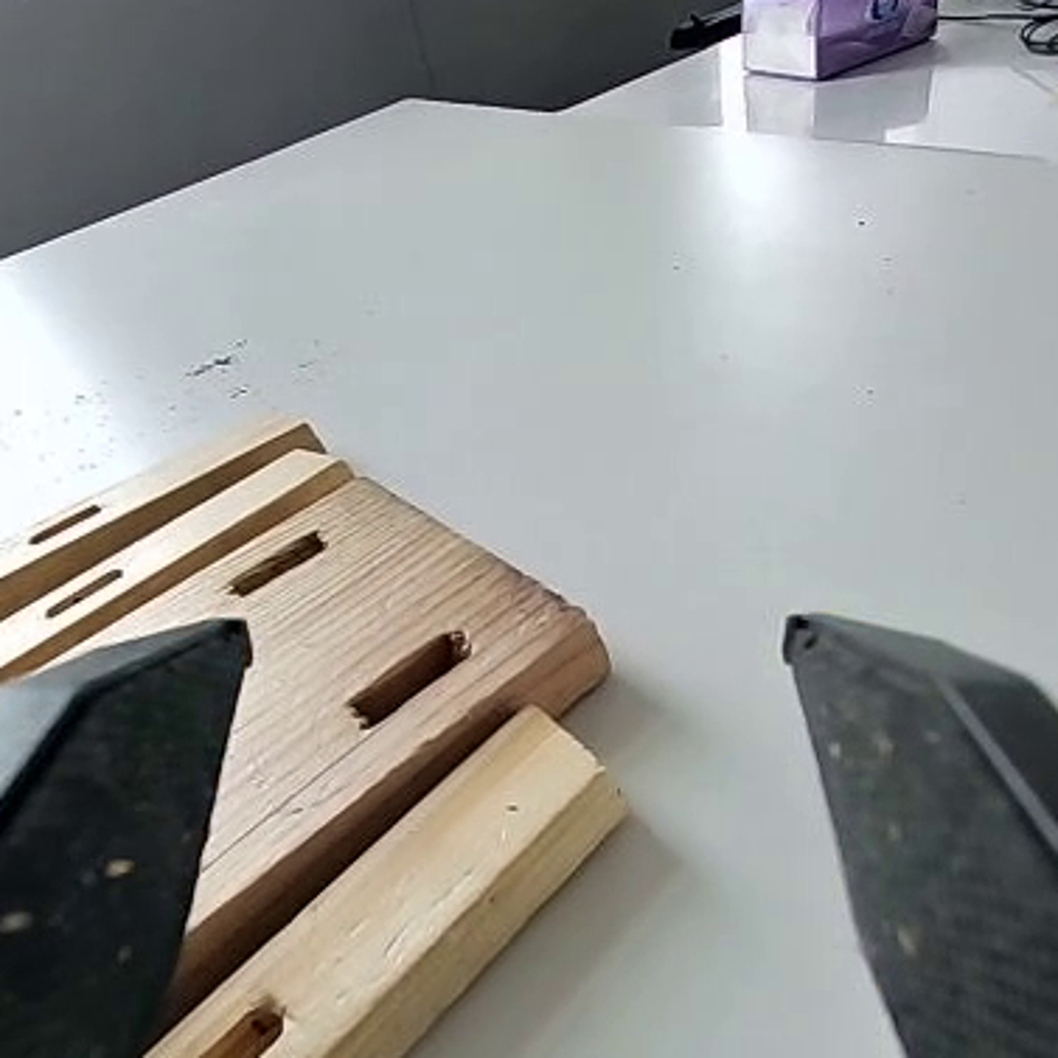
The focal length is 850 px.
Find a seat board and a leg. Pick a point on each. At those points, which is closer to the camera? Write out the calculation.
Seat board: pixel (377, 607), depth ≈ 26.2 cm
Leg: pixel (402, 916), depth ≈ 18.3 cm
Comparison: 18.3 < 26.2
Answer: leg
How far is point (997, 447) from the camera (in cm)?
29.1
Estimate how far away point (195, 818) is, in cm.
8.9
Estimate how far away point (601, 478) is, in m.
0.33
